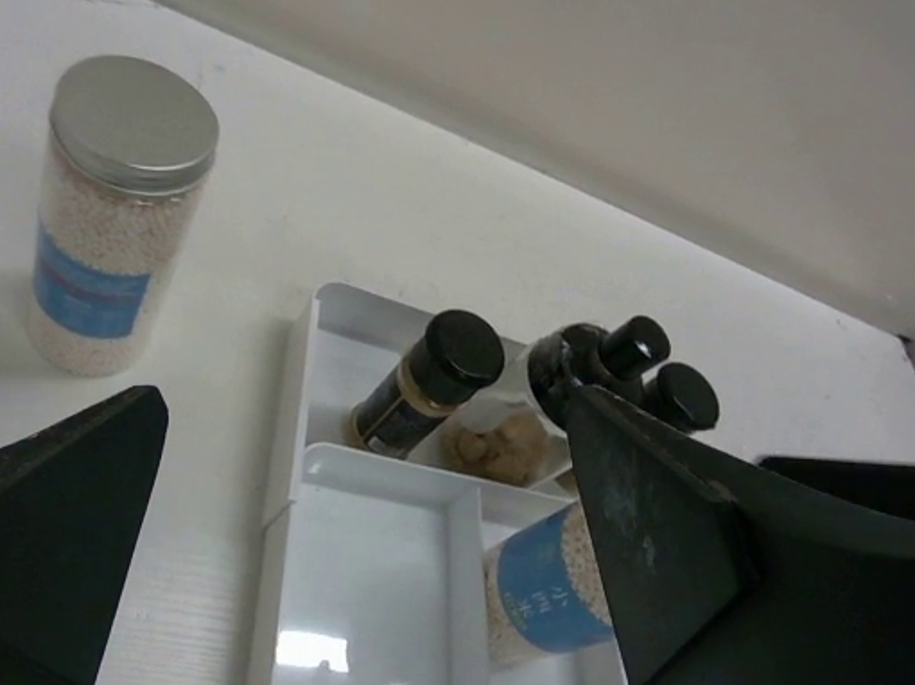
For my lab report, what is the width of the dark bottle at (456, 359)? I need it in cm. Answer in a sentence. -> My estimate is 3.3 cm.
From where this photo was taken, how far away is the tray at (368, 648)? I need it in cm. Answer in a sentence. -> Its depth is about 33.2 cm.
When you look at this photo, can you tell me which of the two, the dark bottle at (456, 359) or the tall bottle at (508, 433), is positioned farther away from the camera that took it? Tell me briefly. -> The tall bottle, by depth.
